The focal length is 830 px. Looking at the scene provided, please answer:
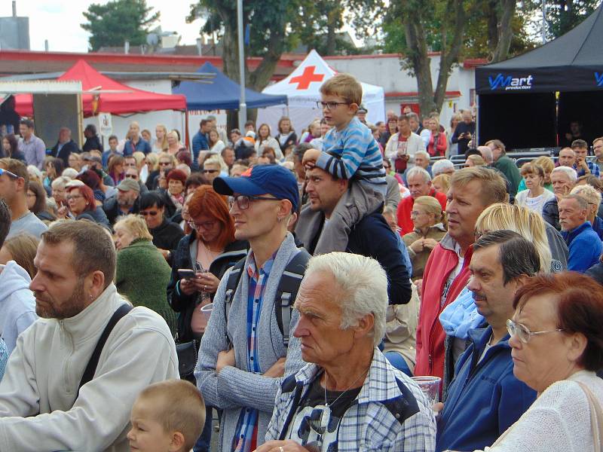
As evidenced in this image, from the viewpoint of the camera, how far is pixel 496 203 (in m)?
4.23

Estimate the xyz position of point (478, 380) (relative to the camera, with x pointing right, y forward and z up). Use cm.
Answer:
(68, 320, -60)

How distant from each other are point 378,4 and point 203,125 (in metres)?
23.5

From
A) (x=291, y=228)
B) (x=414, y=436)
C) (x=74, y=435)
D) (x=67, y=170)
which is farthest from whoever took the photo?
(x=67, y=170)

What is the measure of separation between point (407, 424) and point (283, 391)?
506 millimetres

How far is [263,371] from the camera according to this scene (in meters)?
3.61

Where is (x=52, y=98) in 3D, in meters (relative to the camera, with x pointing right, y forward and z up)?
(-5.92, 19.73, 3.04)

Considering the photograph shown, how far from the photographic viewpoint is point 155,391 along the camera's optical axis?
10.7ft

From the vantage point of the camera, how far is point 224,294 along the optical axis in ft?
12.7

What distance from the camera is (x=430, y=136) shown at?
18.9 meters

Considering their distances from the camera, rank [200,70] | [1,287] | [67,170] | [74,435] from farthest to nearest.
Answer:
1. [200,70]
2. [67,170]
3. [1,287]
4. [74,435]

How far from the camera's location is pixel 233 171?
35.3ft

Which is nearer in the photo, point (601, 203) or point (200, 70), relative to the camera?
point (601, 203)

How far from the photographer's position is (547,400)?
2393 mm

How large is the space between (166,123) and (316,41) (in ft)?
93.6

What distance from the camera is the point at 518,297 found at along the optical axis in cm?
282

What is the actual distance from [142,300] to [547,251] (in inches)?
138

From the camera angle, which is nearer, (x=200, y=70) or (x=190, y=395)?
(x=190, y=395)

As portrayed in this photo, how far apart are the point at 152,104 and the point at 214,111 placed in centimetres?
1261

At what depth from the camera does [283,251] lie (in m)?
3.73

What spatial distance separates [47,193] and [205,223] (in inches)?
334

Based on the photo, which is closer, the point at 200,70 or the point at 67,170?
the point at 67,170

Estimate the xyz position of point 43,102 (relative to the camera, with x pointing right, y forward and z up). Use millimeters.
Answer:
(-6158, 19797, 2958)
